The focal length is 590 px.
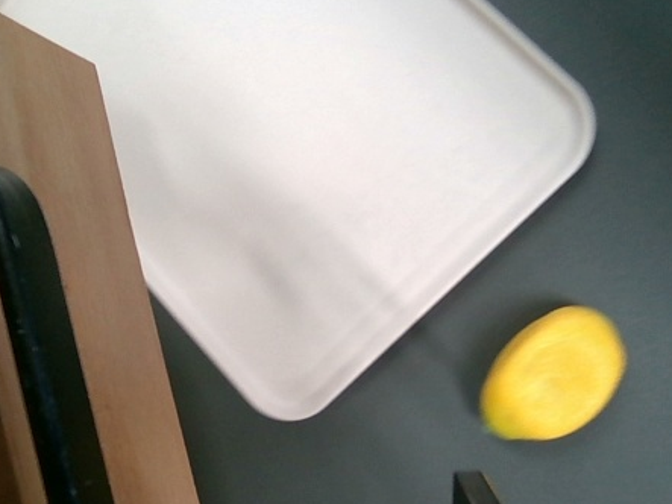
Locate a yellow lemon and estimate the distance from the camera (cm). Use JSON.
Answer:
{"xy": [555, 372], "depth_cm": 29.7}

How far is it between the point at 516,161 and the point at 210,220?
0.625 ft

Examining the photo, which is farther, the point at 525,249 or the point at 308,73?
the point at 308,73

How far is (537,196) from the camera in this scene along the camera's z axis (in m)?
0.334

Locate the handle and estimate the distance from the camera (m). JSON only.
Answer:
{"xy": [47, 342], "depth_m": 0.112}

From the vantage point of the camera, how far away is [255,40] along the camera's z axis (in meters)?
0.367

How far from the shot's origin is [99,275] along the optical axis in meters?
0.193

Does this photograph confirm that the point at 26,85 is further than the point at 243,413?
No

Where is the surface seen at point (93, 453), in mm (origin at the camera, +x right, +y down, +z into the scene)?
(-50, 41, 116)

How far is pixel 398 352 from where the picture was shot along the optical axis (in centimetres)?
35.4

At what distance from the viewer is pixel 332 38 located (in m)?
0.356

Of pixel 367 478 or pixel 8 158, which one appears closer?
pixel 8 158

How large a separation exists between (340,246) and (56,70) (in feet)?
0.637

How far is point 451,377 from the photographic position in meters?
0.348

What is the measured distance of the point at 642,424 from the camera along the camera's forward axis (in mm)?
326

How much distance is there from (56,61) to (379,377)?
244 mm

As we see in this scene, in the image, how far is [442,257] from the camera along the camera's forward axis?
34.7 centimetres

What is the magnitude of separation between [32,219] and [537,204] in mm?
274

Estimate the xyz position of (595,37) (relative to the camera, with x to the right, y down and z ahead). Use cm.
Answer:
(14.0, -11.6, 32.7)
